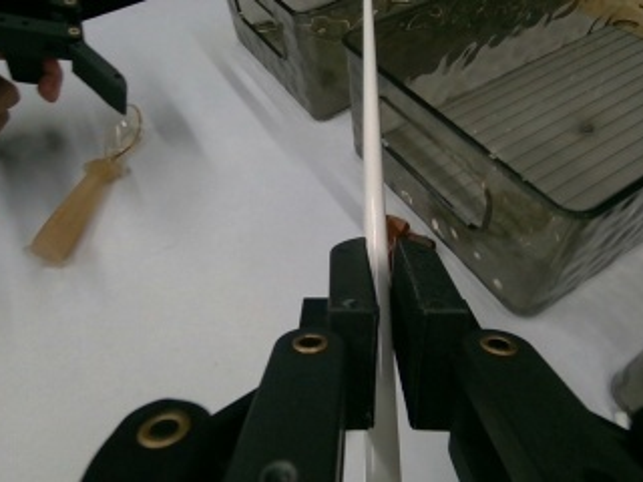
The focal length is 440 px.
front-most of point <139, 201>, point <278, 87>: Point <139, 201>.
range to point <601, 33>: 12.9 in.
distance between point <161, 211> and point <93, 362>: 3.8 in.
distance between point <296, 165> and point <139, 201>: 4.0 in.
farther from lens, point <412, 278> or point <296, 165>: Point <296, 165>.
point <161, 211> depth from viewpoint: 10.8 in.
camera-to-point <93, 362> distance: 8.5 in.
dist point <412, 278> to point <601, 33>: 14.1 in.
